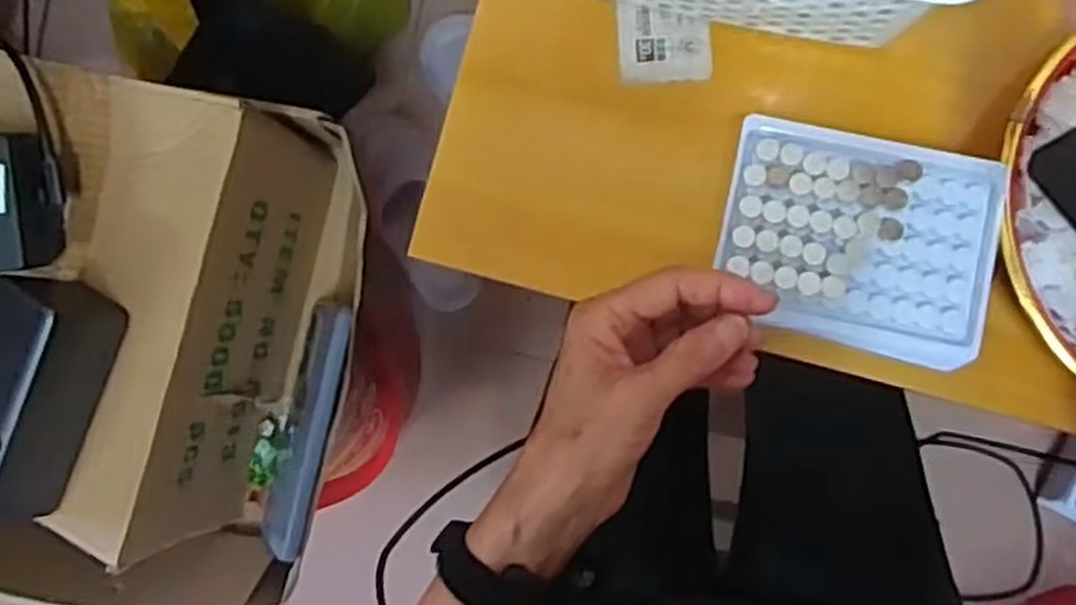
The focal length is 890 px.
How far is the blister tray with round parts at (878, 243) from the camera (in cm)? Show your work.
Endpoints: (722, 217), (994, 271)
Real size ≈ 13.6 cm
Size in the image = sqrt((994 - 722)^2 + (271 - 217)^2) = 277 px
Depth = focal length * real size / size in the image = 890 * 13.6 / 277 = 43.7 cm
